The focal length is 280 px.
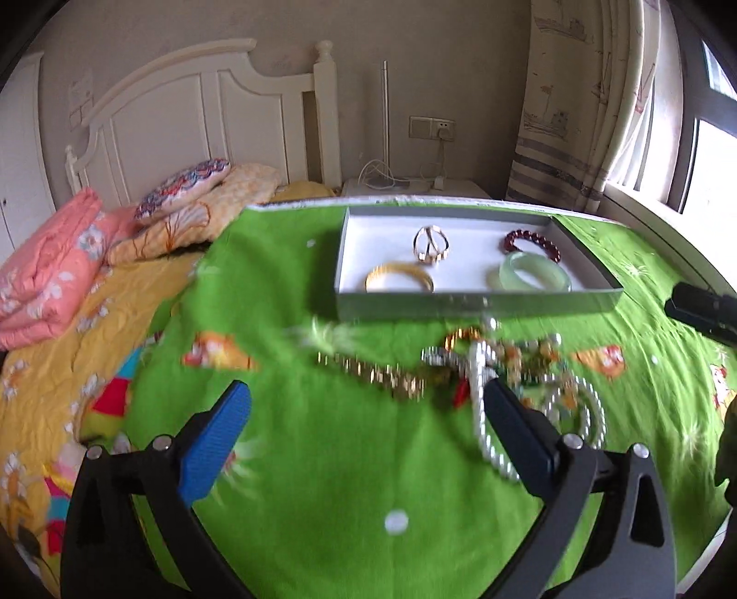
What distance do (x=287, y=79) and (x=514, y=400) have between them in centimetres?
109.8

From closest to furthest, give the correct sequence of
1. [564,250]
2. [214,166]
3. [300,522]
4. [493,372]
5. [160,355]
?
1. [300,522]
2. [493,372]
3. [160,355]
4. [564,250]
5. [214,166]

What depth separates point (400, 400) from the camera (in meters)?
0.17

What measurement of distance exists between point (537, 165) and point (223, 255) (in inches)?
34.15

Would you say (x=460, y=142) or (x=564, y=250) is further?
(x=460, y=142)

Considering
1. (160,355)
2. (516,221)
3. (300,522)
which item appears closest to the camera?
(300,522)

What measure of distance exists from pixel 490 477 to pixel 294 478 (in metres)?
0.11

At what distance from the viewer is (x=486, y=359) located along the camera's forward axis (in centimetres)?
16.6

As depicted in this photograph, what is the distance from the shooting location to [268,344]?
20.5 centimetres

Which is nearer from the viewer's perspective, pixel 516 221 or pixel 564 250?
pixel 564 250

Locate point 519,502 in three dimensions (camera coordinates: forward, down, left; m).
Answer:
(0.111, 0.110, -0.084)

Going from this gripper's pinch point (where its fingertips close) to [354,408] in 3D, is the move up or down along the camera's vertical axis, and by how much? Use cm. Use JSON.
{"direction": "down", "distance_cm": 3.0}

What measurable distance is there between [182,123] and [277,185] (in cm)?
53.1

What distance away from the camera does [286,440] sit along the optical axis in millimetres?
150

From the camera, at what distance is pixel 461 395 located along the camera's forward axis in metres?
0.16

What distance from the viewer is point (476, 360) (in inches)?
6.20

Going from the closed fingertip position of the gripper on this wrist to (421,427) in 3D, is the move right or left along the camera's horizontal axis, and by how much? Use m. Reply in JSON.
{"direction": "right", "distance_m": 0.032}

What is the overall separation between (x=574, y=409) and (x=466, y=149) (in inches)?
42.39

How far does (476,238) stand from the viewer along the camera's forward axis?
0.32 m

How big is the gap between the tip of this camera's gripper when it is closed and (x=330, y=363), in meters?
0.07

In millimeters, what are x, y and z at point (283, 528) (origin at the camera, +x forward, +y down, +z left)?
(109, 117, 44)

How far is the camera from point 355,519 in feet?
0.38

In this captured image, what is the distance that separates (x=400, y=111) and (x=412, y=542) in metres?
1.12

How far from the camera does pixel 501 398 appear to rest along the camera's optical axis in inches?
3.71

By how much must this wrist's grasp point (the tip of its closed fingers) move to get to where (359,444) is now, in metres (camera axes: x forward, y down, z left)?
(0.018, 0.046, 0.005)

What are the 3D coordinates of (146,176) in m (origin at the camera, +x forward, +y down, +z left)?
(0.897, -0.577, 1.000)

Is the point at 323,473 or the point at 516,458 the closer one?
the point at 516,458
